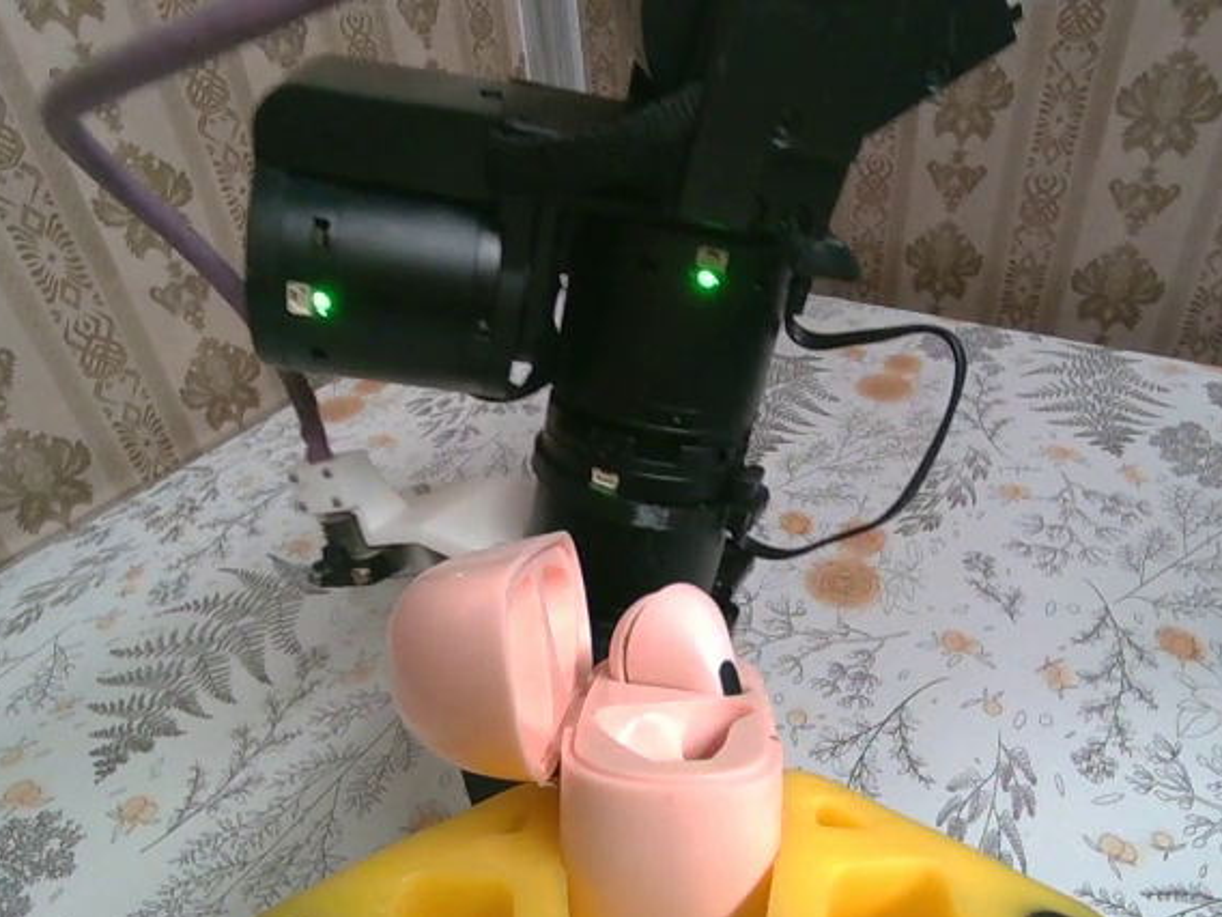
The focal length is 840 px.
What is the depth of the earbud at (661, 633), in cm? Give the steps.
Real size ~ 1.3 cm
Endpoints: (617, 628), (730, 643)
Size in pixels = sqrt((730 - 617)**2 + (643 - 628)**2) = 114 px
Distance = focal length * real size / size in pixels = 840 * 1.3 / 114 = 9.6 cm
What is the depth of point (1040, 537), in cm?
47.3
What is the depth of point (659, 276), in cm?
19.1
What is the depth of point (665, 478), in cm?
21.1
